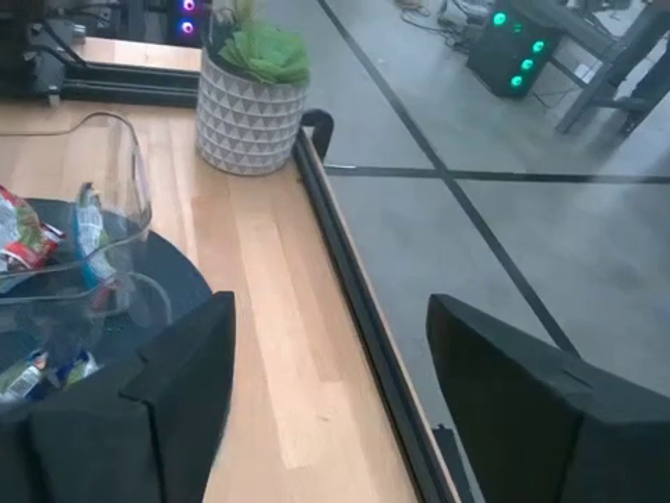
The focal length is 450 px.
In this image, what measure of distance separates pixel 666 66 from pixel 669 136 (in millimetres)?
690

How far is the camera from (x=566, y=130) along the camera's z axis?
323.4cm

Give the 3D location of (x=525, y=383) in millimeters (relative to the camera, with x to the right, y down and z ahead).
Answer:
(28, 20, 70)

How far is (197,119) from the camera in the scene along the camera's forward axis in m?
0.549

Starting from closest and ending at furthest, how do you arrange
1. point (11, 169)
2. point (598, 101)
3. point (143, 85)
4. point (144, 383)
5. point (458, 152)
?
point (144, 383)
point (11, 169)
point (143, 85)
point (458, 152)
point (598, 101)

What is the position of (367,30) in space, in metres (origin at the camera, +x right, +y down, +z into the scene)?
(0.254, -1.769, 3.642)

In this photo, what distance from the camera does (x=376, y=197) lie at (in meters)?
2.119

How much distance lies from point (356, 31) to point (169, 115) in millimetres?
3337

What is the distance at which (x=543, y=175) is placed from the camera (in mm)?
2723

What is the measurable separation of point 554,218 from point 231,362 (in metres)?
2.615

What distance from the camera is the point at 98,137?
0.540m

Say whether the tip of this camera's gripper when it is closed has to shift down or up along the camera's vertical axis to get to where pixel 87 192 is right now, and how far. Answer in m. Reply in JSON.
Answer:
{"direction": "up", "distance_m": 0.077}

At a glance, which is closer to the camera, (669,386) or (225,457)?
(225,457)

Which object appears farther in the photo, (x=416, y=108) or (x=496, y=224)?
(x=416, y=108)

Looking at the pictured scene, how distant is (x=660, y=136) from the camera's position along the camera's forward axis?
3.645 meters

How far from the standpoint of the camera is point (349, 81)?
9.503 feet

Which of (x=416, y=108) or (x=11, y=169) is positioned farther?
(x=416, y=108)

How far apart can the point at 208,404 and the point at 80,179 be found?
1.613 ft

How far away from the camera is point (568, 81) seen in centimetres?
356.1

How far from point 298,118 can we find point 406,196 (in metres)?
1.696

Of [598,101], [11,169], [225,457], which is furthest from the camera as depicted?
[598,101]

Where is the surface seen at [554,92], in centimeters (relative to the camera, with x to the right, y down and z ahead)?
(165.1, -120.1, 358.5)

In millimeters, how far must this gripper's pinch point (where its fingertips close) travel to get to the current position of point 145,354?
48

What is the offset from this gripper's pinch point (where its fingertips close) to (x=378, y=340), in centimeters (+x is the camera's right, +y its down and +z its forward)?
(4.2, 6.7, 33.4)

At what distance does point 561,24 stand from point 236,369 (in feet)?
11.503

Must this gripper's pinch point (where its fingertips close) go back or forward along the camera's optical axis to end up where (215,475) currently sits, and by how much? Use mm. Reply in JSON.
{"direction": "forward", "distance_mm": 216}

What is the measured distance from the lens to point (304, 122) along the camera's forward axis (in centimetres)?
64.7
